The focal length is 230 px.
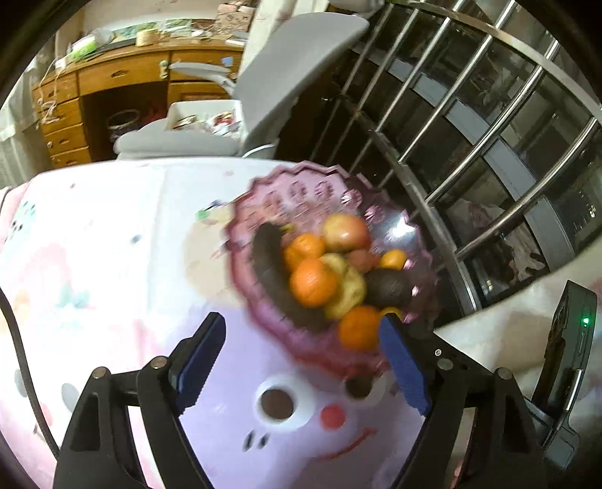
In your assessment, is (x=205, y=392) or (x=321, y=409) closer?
(x=205, y=392)

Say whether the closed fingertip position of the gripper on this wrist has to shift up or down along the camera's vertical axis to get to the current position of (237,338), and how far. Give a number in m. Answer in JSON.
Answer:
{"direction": "down", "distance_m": 0.055}

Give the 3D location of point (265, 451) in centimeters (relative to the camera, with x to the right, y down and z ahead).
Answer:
(-3.6, 20.4, 17.6)

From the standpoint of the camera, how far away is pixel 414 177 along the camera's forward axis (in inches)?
16.45

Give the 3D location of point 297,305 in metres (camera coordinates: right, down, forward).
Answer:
(-0.002, 0.045, 0.207)

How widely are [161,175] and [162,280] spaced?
179 mm

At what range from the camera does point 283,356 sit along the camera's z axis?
23.9 centimetres

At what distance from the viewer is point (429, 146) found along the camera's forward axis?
1.215 feet

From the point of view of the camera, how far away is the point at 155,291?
225 mm

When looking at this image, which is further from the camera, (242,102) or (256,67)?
(242,102)

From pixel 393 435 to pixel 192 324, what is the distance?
0.289 metres

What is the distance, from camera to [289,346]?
0.177 meters

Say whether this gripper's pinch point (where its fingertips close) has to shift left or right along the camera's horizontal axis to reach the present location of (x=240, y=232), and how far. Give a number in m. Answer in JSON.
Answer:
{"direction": "left", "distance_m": 0.059}

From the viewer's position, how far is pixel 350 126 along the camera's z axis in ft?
1.904

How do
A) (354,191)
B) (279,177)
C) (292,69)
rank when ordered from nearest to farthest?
(279,177) < (354,191) < (292,69)

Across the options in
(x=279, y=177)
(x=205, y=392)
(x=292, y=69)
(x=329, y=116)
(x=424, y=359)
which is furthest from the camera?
(x=329, y=116)

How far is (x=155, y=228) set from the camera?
0.856 feet

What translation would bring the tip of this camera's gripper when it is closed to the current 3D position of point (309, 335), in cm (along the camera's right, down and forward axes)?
(1.0, 4.1, 8.1)

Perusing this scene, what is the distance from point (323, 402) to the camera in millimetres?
223

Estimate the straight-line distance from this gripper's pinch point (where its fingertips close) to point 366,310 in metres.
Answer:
0.113

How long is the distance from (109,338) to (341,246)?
0.971 ft

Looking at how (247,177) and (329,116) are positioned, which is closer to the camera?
(247,177)

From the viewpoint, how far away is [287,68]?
0.385 meters

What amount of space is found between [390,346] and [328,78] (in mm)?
836

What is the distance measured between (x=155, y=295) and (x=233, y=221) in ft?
0.409

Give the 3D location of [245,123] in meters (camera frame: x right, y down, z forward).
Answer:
(-0.143, -0.351, 0.532)

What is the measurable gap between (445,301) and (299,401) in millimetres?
306
